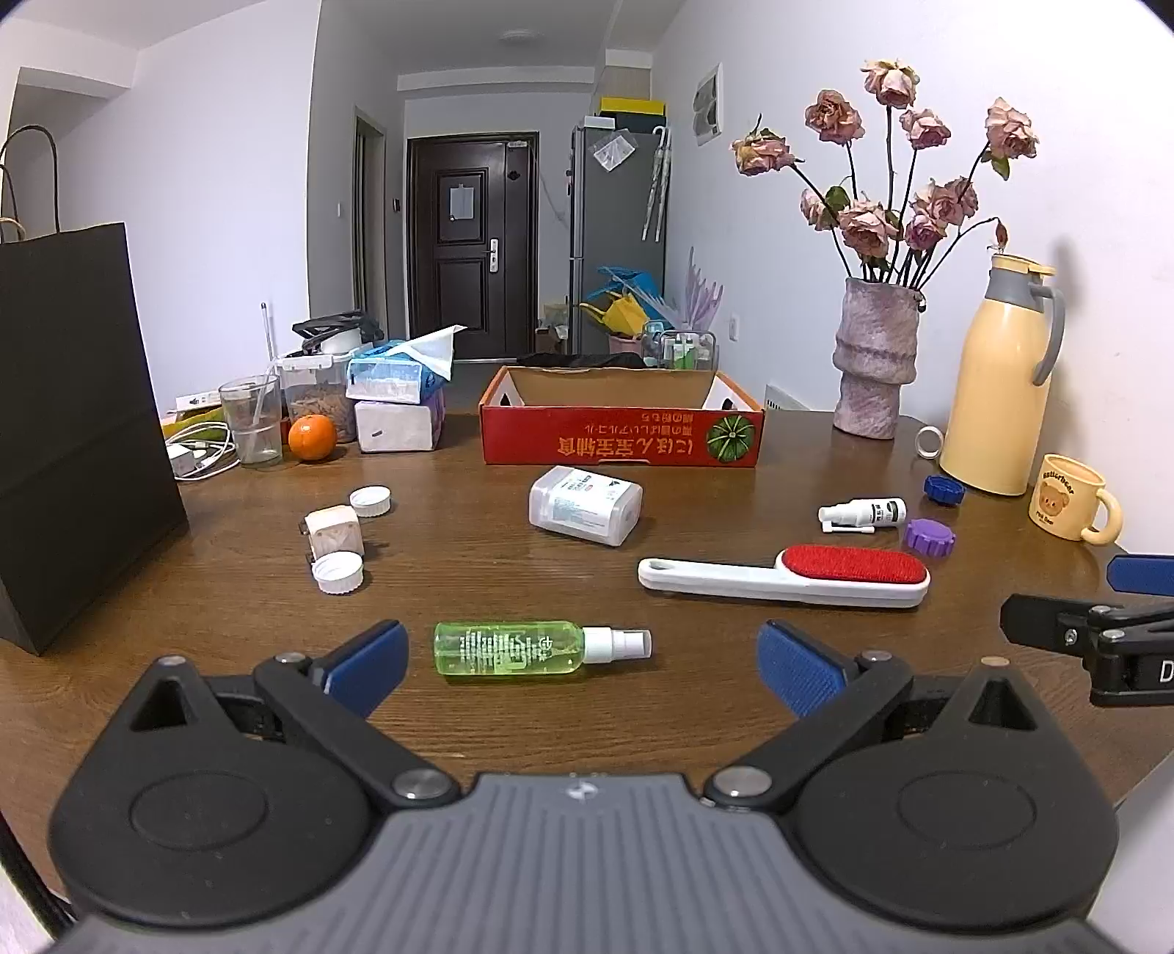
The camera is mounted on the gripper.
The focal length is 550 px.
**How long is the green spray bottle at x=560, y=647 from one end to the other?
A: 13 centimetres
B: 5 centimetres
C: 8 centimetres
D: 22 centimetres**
A

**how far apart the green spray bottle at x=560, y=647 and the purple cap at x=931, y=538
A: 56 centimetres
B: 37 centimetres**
B

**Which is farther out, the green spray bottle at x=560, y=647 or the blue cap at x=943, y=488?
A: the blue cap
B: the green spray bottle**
A

